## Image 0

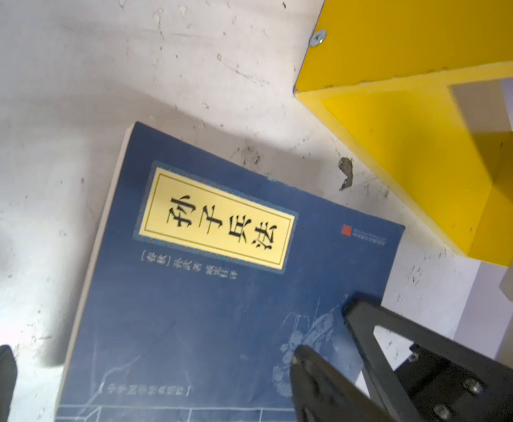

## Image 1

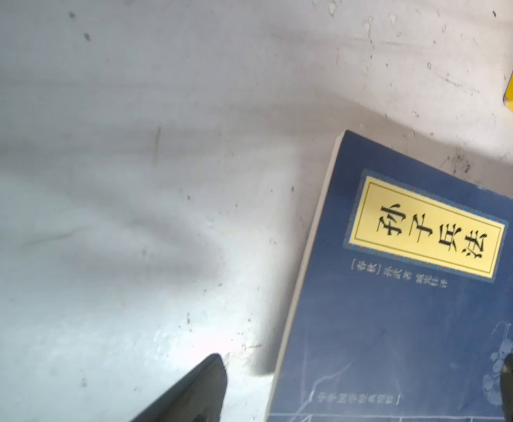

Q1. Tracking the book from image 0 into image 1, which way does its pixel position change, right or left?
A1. right

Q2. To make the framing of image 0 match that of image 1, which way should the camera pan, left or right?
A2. left

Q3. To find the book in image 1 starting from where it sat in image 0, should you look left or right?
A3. right

